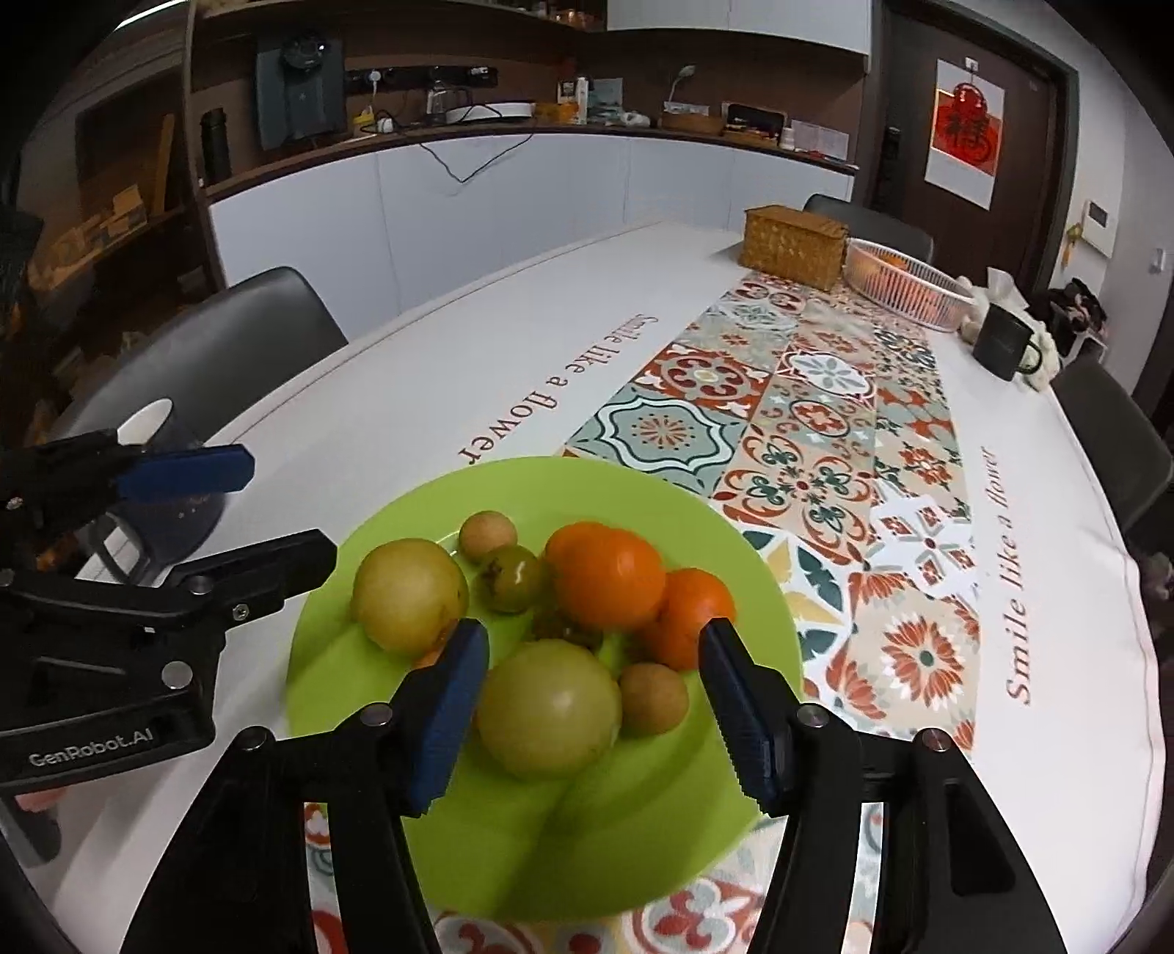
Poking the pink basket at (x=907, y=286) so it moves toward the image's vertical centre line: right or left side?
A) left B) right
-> B
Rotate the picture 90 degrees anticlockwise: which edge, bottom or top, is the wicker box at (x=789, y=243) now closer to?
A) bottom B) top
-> B
